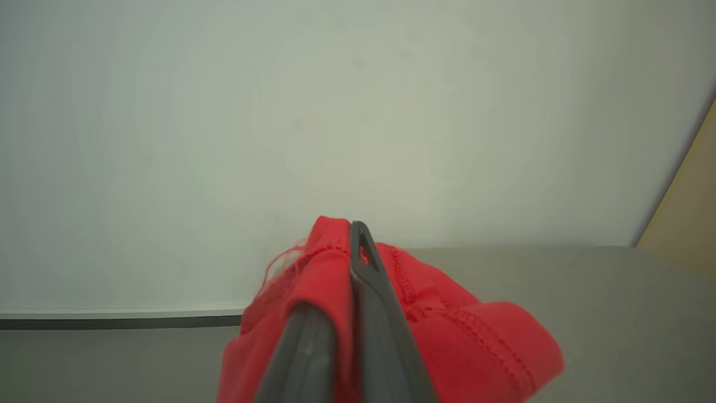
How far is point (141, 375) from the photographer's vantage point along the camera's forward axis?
1.973 feet

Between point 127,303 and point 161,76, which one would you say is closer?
point 161,76

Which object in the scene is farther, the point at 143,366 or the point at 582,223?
the point at 582,223

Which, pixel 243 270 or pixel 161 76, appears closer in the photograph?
pixel 161 76

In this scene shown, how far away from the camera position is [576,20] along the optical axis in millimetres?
540

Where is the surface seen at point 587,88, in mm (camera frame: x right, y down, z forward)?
(536, -312, 611)

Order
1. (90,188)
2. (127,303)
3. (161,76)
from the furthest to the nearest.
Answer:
(127,303)
(90,188)
(161,76)

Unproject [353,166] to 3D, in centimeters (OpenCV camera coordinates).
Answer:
(-1.2, -12.8, 63.1)

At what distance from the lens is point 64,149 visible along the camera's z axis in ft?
1.751

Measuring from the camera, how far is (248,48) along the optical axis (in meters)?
0.507

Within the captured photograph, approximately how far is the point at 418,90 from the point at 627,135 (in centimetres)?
59.3

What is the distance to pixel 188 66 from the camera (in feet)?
1.659

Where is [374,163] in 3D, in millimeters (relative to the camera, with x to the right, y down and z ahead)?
(37, -136, 633)

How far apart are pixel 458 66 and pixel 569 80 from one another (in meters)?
0.274

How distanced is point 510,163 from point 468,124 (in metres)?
0.159

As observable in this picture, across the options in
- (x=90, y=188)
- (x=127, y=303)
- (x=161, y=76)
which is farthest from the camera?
(x=127, y=303)

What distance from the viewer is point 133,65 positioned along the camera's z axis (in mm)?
492

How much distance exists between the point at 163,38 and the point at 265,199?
35.6 centimetres

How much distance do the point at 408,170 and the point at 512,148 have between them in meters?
0.262

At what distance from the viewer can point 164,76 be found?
507 mm

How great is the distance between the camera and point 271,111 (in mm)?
559

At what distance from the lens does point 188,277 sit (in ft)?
2.291

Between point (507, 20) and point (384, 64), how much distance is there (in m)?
0.264
